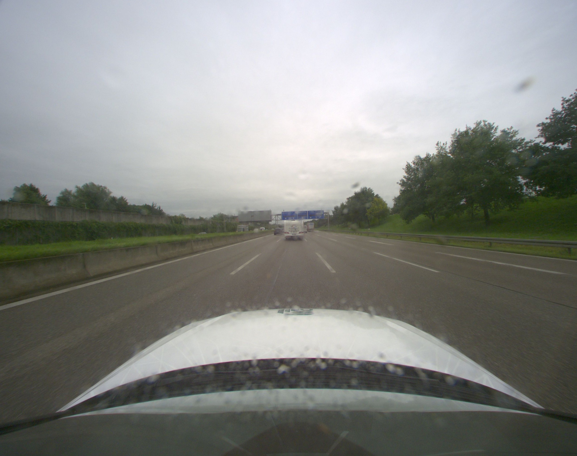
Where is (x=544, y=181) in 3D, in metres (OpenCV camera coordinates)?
(23.27, -4.12, 19.93)

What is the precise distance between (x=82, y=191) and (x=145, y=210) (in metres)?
16.5

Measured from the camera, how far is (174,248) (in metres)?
11.9

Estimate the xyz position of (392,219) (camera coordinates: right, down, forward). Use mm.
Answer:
(29925, -2002, 64762)

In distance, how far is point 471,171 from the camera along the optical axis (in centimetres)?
2570

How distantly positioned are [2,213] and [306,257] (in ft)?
130

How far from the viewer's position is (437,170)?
30641 mm

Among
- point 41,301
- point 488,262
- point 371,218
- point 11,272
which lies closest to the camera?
point 41,301

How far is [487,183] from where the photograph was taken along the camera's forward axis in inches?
936

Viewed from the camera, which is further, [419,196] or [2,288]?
[419,196]

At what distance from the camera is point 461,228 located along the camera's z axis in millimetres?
31098

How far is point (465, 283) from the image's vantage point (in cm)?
578

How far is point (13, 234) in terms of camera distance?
27226 mm

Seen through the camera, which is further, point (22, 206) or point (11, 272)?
point (22, 206)

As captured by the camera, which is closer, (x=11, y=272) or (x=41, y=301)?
(x=41, y=301)

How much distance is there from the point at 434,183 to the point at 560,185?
1162 cm

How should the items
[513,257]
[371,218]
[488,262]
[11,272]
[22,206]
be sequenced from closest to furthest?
[11,272], [488,262], [513,257], [22,206], [371,218]

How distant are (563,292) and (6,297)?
1260 centimetres

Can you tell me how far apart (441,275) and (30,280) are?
37.0ft

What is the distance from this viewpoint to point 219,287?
5689mm

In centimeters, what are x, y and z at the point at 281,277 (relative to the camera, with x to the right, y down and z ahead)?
(-33, 157, 669)

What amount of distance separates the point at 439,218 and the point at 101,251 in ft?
161

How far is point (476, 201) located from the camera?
84.4ft
